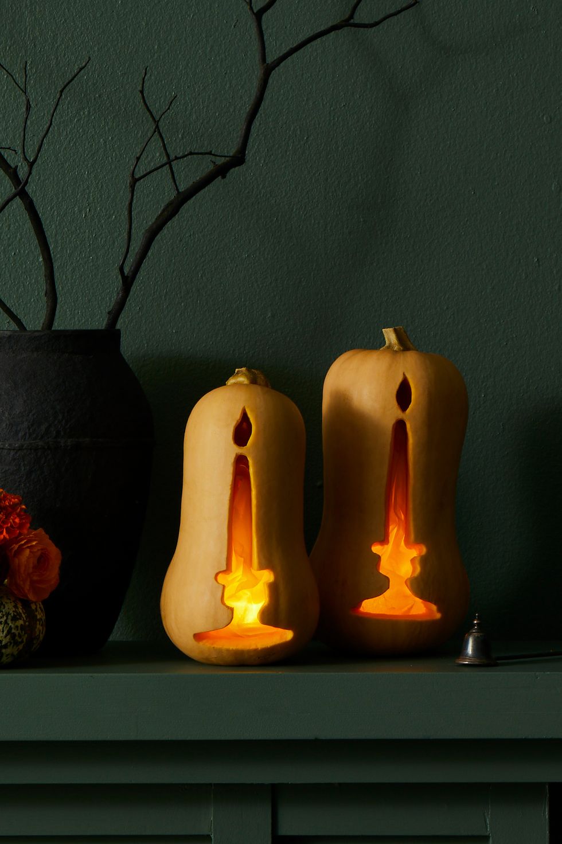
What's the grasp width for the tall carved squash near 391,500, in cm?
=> 10.3cm
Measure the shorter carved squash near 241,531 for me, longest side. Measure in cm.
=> 23.1cm
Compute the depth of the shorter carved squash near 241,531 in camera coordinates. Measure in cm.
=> 111.6cm
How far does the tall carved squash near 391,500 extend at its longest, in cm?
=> 26.4cm
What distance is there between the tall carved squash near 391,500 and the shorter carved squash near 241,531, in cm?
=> 13.1cm
